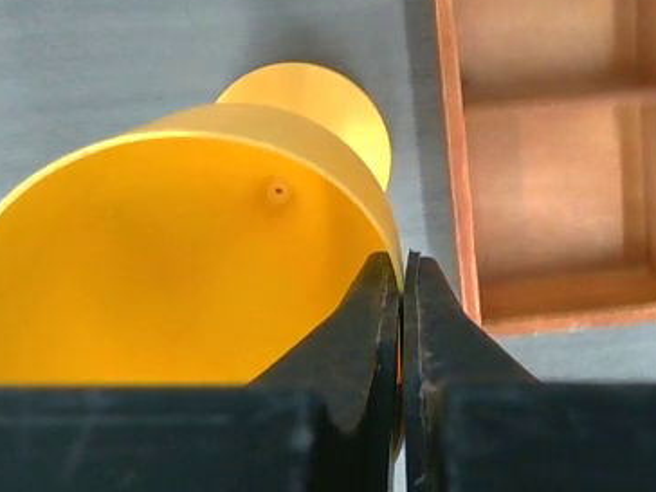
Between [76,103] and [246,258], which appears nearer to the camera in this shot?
[246,258]

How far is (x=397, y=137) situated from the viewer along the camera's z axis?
1.017 feet

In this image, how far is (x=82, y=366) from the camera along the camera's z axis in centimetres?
15.0

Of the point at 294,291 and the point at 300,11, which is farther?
the point at 300,11

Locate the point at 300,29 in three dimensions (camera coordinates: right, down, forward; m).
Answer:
(-0.012, -0.093, 0.301)

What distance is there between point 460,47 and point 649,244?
11.9 cm

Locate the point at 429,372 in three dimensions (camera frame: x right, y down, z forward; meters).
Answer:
(0.012, 0.015, 0.084)

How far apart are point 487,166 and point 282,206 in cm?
15.7

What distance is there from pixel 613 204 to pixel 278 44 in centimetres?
16.4

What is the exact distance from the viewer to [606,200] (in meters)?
0.304

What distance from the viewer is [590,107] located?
0.961ft

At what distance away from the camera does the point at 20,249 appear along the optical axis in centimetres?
13.5

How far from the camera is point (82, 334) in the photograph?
0.151 meters

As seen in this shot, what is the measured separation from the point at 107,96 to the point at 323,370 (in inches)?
10.35

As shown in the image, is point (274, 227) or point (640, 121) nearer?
point (274, 227)

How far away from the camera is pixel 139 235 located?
6.27 inches

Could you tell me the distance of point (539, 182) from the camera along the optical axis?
305 mm

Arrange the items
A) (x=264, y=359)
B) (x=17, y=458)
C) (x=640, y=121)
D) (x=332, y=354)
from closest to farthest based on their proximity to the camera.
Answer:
(x=17, y=458)
(x=332, y=354)
(x=264, y=359)
(x=640, y=121)

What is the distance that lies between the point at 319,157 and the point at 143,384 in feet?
0.214

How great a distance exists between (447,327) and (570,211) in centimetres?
22.9

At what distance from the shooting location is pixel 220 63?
30.9 centimetres

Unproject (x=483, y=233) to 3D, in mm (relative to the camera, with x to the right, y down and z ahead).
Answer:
(70, -6, 313)

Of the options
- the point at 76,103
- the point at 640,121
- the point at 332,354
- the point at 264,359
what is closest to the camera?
the point at 332,354
